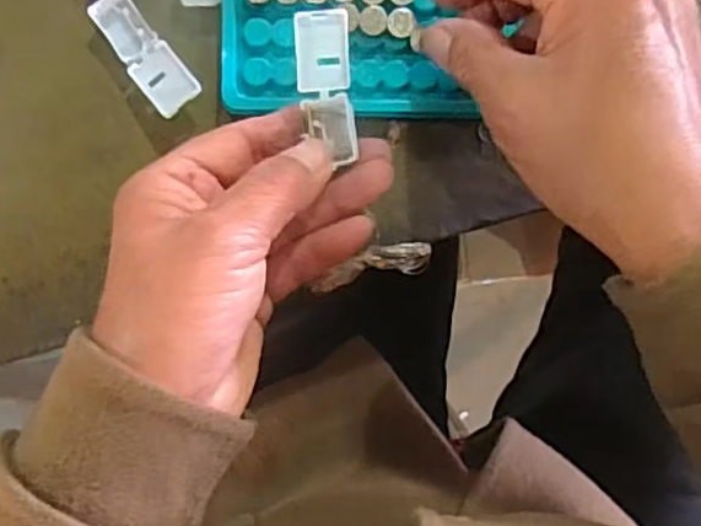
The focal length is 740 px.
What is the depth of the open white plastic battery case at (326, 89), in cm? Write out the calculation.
Edges: (321, 10), (334, 169)
True size ≈ 5.9 cm
Apparent size = √((334 − 321)² + (169 − 10)²) = 160 px
Distance = focal length × true size / apparent size = 740 × 5.9 / 160 = 27.3 cm
